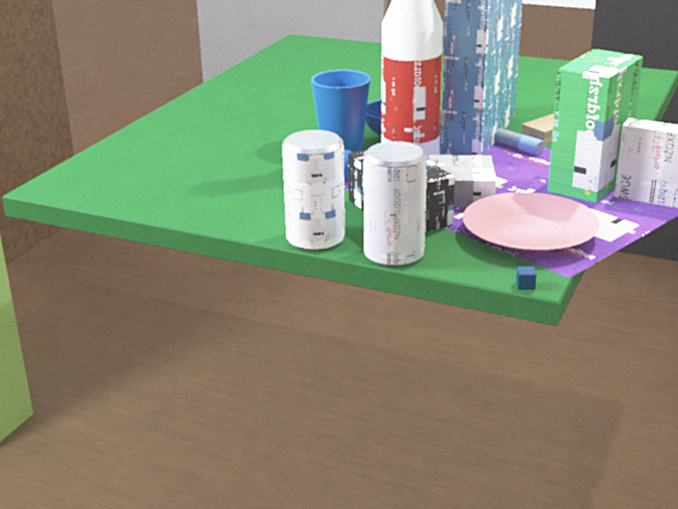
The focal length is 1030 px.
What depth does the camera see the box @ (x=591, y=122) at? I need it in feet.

4.0 feet

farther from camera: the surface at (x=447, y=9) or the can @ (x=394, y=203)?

the surface at (x=447, y=9)

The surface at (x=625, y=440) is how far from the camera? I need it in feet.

7.4 feet

